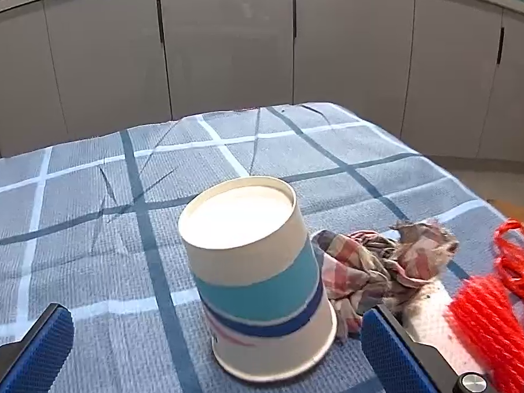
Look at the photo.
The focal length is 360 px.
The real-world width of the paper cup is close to 5 cm.
